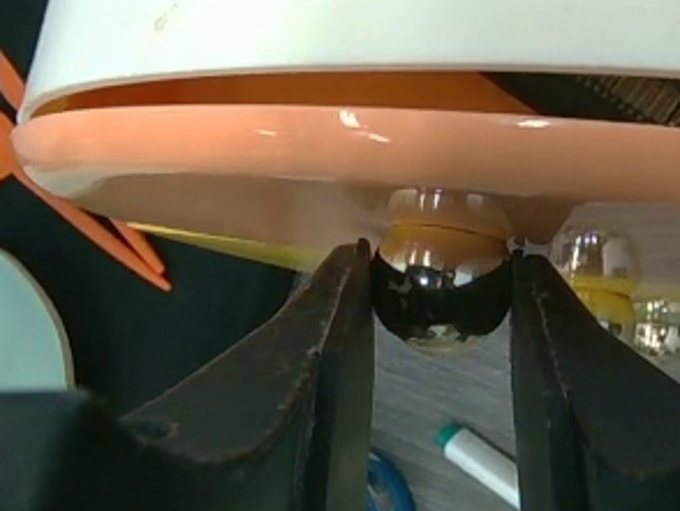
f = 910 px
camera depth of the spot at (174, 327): 17.0 in.
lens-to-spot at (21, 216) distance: 19.6 in.
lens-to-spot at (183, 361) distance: 16.7 in.
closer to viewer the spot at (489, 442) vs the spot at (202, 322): The spot at (489, 442).
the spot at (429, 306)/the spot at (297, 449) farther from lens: The spot at (429, 306).
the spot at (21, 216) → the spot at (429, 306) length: 16.0 in.
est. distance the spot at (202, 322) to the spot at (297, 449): 13.7 in.
